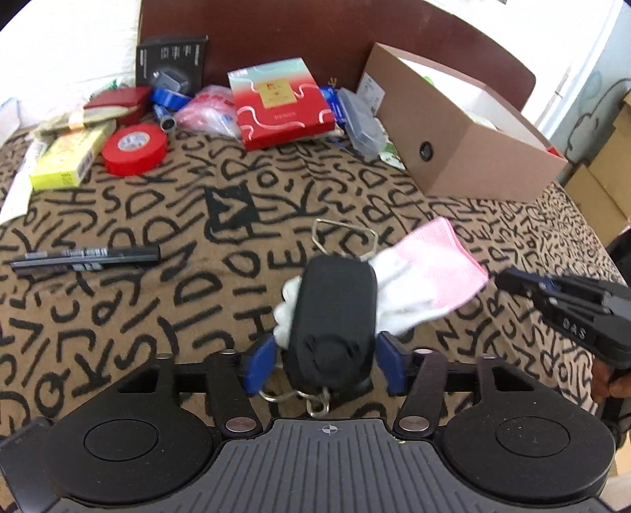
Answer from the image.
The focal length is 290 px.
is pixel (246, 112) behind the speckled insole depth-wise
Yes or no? I can't see the speckled insole here.
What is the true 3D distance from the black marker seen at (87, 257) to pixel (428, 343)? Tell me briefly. It comes to 27.0 cm.
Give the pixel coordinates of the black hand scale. (331, 324)
